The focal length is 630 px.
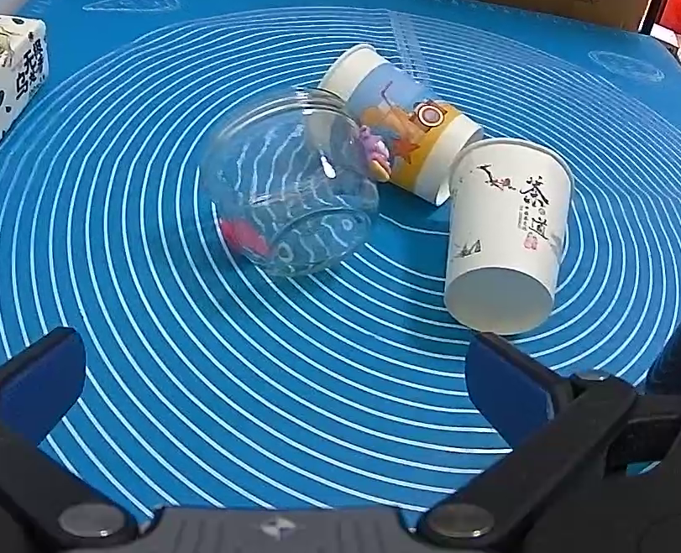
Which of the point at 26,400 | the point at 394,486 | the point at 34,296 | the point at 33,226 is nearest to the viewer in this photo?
the point at 26,400

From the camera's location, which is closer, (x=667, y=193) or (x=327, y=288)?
(x=327, y=288)

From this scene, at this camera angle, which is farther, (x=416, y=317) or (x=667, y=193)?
(x=667, y=193)

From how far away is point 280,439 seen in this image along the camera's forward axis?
0.802 feet

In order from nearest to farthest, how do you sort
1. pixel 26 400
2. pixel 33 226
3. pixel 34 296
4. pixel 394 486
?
1. pixel 26 400
2. pixel 394 486
3. pixel 34 296
4. pixel 33 226

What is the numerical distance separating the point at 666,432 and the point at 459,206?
214 mm

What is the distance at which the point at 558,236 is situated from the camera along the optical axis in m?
0.28

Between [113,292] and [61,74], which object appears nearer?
[113,292]

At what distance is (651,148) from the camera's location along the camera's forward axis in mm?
453

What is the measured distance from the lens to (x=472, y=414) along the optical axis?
0.27m

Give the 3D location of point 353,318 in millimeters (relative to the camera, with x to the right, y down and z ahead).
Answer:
(6, 20, 294)

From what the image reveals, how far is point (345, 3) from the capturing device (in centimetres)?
54.8

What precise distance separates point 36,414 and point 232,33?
426 mm

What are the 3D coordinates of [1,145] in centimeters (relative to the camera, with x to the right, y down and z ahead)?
(-20.7, -7.6, 33.7)

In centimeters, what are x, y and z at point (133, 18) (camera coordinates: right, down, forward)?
(-17.4, -21.7, 47.7)

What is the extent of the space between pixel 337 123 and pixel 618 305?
0.606 feet

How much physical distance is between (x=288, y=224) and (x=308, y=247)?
2.2 cm

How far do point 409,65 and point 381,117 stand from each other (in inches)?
6.87

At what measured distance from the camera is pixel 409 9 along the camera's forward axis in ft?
1.85

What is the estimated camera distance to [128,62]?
16.70 inches

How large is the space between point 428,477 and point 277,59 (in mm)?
332

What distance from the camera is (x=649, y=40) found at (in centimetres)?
63.2

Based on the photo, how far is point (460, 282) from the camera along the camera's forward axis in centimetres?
27.5
